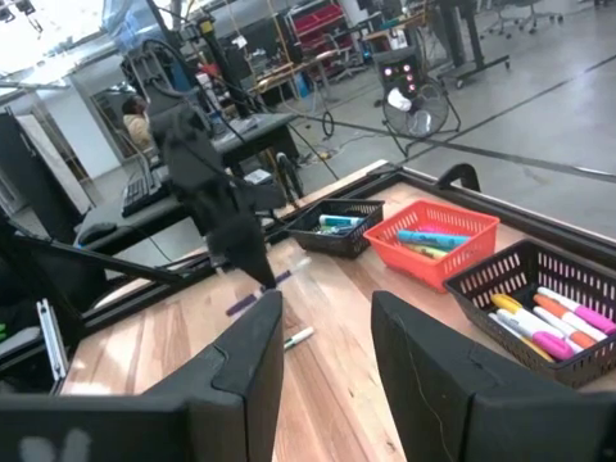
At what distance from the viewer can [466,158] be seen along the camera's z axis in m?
2.98

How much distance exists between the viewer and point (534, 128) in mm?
2969

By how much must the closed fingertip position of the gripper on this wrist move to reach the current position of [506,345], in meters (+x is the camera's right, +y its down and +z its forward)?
(0.183, 0.090, 0.294)

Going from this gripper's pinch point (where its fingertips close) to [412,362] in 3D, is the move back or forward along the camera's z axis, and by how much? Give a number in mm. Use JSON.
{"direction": "back", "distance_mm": 30}

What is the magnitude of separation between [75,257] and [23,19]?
4346mm

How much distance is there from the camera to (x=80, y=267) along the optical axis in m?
0.86

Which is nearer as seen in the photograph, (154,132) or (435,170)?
(154,132)

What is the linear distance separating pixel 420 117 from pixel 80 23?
3.41 meters

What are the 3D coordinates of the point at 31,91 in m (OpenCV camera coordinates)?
(-2.744, -1.382, 3.966)

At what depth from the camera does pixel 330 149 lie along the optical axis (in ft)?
13.52

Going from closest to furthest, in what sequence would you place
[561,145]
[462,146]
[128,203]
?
[128,203] → [561,145] → [462,146]

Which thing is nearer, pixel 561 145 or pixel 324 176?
pixel 561 145

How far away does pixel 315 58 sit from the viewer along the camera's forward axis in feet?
14.46

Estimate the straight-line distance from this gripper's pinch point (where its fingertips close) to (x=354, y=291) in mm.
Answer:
494

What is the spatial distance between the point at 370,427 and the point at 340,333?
0.15 meters

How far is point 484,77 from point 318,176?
7.475 feet

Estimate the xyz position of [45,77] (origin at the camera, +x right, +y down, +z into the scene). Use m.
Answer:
(-2.607, -1.523, 3.978)

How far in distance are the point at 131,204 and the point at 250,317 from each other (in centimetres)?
129.8

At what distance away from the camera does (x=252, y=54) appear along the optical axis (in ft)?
14.13

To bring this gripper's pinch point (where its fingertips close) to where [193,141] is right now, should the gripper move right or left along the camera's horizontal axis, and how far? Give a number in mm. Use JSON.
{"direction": "left", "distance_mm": 138}

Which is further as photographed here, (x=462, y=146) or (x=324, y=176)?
(x=324, y=176)

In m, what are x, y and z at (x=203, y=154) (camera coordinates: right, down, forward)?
(-0.120, -0.087, 0.472)

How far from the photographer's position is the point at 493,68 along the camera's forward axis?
4613 mm

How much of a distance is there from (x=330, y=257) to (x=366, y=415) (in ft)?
1.09

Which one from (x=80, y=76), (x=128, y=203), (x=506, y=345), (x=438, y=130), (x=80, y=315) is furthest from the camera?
(x=80, y=76)

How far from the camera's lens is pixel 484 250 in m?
0.52

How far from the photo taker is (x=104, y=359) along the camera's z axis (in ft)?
2.26
